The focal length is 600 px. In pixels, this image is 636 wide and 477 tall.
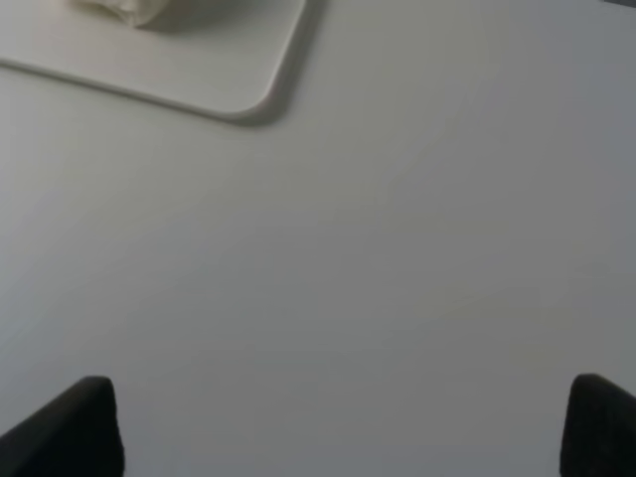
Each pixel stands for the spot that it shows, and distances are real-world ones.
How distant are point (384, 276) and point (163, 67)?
0.838ft

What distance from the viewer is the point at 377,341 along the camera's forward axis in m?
0.42

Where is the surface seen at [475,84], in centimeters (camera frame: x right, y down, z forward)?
(13.3, -13.4, 52.2)

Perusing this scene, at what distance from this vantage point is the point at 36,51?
50.7 cm

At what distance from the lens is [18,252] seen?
43.4 centimetres

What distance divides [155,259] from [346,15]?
0.28 metres

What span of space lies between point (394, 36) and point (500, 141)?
0.441 feet

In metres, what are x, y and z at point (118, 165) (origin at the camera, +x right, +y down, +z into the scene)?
(-0.155, -0.058, 0.468)

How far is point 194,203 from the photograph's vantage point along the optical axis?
0.46 meters

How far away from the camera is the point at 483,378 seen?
1.379ft

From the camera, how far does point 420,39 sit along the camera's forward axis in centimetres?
53.9

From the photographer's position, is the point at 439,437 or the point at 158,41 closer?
the point at 439,437

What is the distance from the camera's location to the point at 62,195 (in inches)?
17.89

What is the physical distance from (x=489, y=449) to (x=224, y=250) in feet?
0.75

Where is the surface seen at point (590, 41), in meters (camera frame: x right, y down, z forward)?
(0.243, -0.180, 0.551)

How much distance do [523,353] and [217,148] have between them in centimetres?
27.6

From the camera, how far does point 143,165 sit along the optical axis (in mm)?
469

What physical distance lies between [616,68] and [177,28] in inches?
15.22

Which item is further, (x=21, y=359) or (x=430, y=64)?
(x=430, y=64)

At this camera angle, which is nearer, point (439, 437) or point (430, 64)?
point (439, 437)

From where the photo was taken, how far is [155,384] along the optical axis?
15.87 inches
